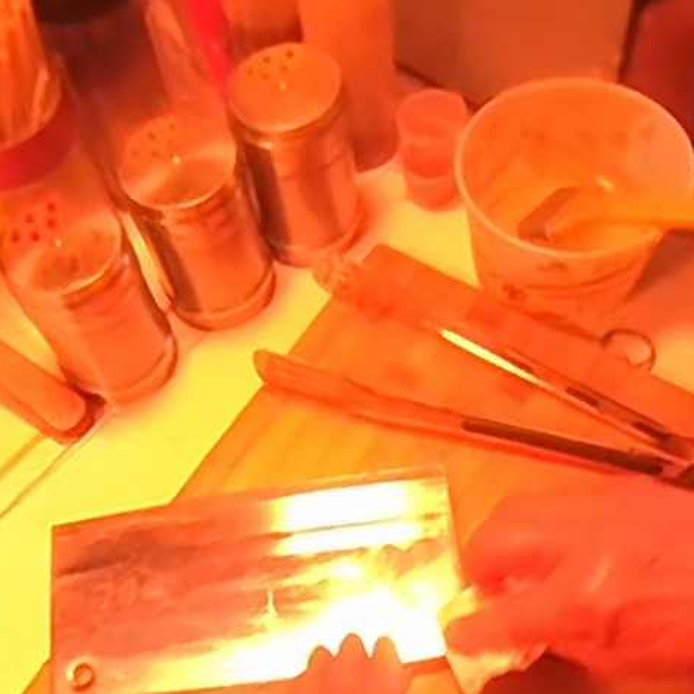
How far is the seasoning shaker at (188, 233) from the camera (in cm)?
52.0
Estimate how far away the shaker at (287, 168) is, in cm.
52.7
